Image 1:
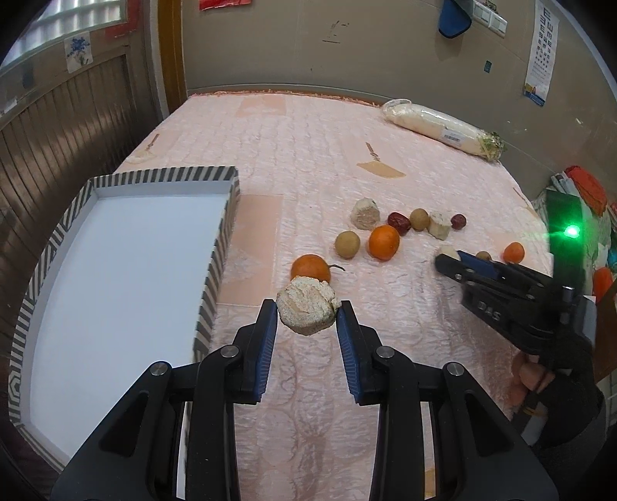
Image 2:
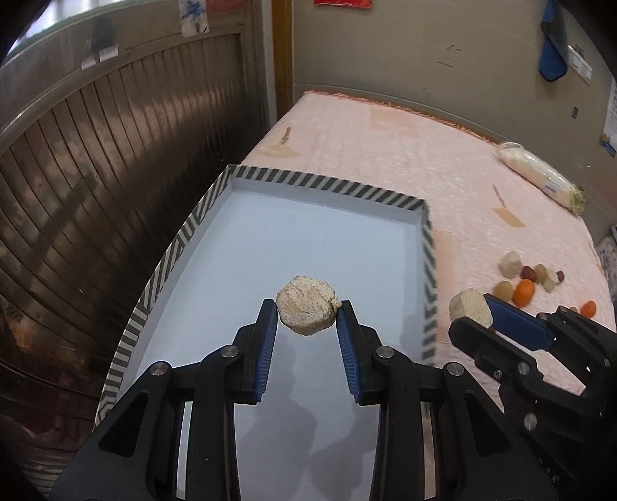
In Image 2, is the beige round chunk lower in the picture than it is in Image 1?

yes

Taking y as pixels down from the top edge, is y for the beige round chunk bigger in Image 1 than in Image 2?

no

